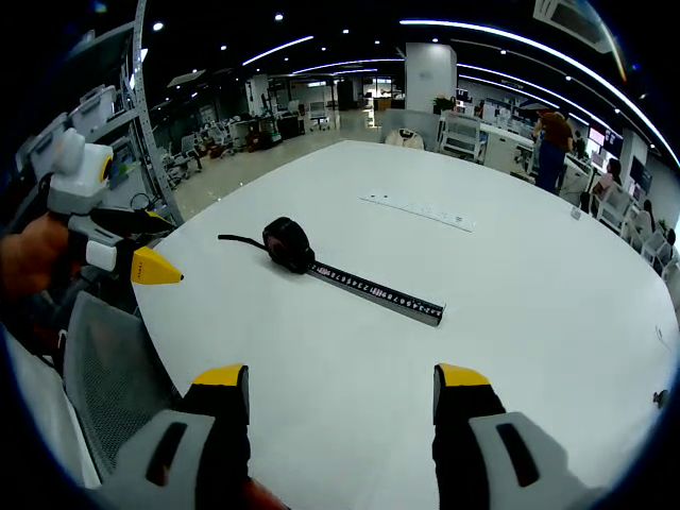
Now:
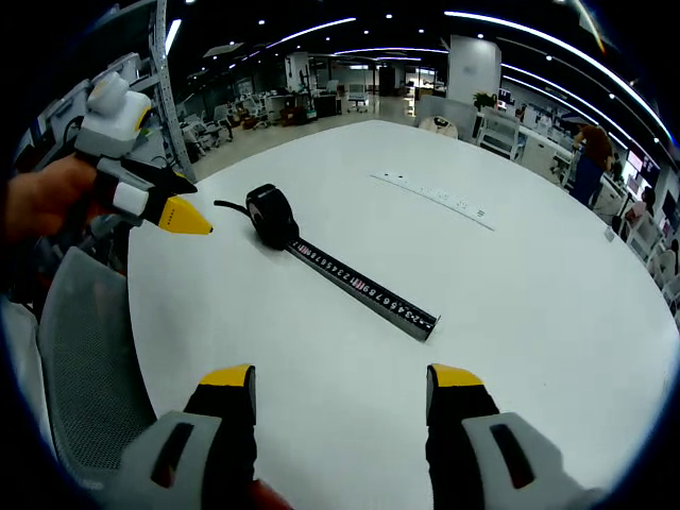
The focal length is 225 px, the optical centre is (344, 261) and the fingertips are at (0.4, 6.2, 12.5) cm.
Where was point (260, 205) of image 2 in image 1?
[281, 237]
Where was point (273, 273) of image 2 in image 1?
[293, 293]
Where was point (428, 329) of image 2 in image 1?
[439, 316]
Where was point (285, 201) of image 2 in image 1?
[302, 231]
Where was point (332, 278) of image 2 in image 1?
[353, 291]
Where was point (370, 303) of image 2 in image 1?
[389, 305]
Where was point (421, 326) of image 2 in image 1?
[433, 314]
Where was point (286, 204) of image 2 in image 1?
[303, 234]
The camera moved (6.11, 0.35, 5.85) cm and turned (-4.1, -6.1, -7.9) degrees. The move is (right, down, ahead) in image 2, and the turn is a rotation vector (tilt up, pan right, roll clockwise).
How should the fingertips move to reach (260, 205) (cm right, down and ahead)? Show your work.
In image 1: (281, 237)
Lens distortion: too large to triangulate
Estimated depth ~ 28.9 cm
Right of the camera ~ -11.5 cm
Down from the camera ~ -7.8 cm
From the fingertips = (right, down, depth) - fingertips = (-11.5, -7.8, 28.9) - (0.4, 6.2, 12.5) = (-11.9, -14.0, 16.4) cm
Is that point where the fingertips would close? no
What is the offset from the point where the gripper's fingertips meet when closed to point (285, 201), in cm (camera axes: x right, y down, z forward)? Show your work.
In image 1: (302, 231)
Lens distortion: small
Without the rotation = (302, 231) rotated by (4.1, 6.1, 7.9) degrees = (332, 211)
Shift in x = 332 - 285 = 47 px
Pixels from centre = 332 - 344 = -12 px
Depth = (focal length * move right - pixels from centre * move ahead) / shift = (225 * 6.11 - (-12) * 5.85) / 47 = (1374.75 - (-70.2)) / 47 = 1444.95 / 47 = 30.7 cm
Right of the camera ~ -8.5 cm
Down from the camera ~ -8.7 cm
From the fingertips = (right, down, depth) - fingertips = (-8.5, -8.7, 30.7) - (0.4, 6.2, 12.5) = (-8.9, -14.9, 18.2) cm
Is that point where the fingertips would close? no
